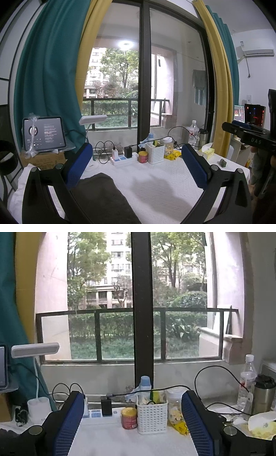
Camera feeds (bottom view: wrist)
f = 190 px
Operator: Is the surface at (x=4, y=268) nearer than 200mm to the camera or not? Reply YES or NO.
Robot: NO
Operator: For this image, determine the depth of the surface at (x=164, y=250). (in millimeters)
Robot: 635mm
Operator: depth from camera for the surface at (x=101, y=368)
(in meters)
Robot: 0.746m
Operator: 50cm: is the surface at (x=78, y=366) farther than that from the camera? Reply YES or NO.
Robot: YES
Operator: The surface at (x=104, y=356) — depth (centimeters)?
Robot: 74.1cm
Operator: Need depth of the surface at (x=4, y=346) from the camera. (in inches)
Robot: 22.9in
